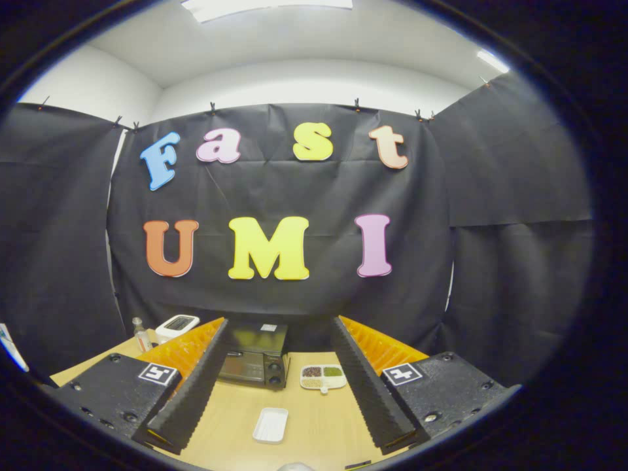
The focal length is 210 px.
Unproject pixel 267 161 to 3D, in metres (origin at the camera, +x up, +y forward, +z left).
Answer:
(0.333, 0.760, 0.171)

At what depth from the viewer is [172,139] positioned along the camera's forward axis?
0.728 metres

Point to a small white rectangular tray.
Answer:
(271, 426)

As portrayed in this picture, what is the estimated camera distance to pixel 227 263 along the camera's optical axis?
0.735 metres

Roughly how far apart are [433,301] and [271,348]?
702mm

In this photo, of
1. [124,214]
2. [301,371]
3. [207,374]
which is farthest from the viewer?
[124,214]

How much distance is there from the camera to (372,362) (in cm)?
8.8

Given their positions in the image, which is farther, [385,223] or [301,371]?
[385,223]

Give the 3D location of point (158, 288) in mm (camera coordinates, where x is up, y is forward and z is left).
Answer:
(-263, 687, 649)

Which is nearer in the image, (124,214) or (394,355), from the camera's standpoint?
(394,355)

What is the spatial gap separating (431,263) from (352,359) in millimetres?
827

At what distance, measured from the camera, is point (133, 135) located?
0.687 metres

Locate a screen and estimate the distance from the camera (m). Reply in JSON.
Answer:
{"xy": [176, 325], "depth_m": 0.502}

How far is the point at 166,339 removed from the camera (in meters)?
0.420

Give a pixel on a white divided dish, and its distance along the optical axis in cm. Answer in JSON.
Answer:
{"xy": [322, 377], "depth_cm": 49.9}

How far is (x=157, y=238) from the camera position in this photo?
2.330 ft

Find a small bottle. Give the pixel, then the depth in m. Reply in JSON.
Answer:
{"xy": [142, 335], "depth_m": 0.436}

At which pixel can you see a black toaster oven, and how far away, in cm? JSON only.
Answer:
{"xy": [254, 356], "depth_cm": 41.2}

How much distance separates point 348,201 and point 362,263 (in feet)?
0.868

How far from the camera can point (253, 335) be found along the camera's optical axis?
50.0 cm

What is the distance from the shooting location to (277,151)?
30.05 inches

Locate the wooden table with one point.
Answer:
(311, 432)

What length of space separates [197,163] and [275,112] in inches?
17.11
